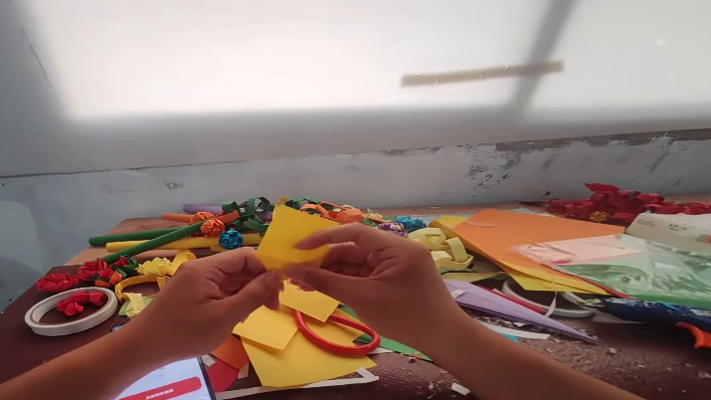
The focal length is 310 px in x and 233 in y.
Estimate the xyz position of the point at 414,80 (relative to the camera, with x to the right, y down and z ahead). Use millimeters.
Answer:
(96, -289, 715)

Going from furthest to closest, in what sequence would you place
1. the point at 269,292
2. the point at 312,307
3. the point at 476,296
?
the point at 476,296, the point at 312,307, the point at 269,292

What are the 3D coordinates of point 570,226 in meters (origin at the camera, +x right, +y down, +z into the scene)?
(0.355, 0.070, 0.655)

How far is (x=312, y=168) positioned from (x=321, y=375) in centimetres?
60.1

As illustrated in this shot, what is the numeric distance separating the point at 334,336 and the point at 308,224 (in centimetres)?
15.6

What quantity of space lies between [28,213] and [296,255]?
79.3 centimetres

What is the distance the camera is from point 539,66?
759mm

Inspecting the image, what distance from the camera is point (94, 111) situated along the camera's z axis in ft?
1.828

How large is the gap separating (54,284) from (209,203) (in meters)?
0.411

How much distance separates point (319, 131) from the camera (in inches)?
28.26

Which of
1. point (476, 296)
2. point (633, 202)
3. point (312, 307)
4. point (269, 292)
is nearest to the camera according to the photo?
point (269, 292)

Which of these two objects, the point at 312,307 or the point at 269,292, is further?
the point at 312,307

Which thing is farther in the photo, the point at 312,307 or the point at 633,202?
the point at 633,202

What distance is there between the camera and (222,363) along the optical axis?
8.66 inches

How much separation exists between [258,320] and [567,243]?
478 millimetres

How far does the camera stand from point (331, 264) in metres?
0.244

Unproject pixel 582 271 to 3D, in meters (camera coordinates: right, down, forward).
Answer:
(0.271, 0.122, 0.458)

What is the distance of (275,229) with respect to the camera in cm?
21.4

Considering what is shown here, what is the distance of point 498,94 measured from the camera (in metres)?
0.768

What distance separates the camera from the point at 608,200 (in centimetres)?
74.5

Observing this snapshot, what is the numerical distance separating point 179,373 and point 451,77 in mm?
774

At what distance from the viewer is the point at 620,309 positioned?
0.352 meters
